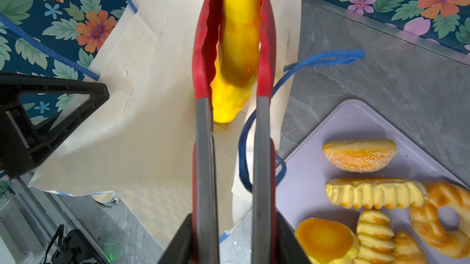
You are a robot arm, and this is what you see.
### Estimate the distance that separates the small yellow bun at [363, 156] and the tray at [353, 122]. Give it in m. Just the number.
0.093

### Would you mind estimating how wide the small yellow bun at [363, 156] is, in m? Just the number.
0.051

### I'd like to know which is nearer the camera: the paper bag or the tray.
paper bag

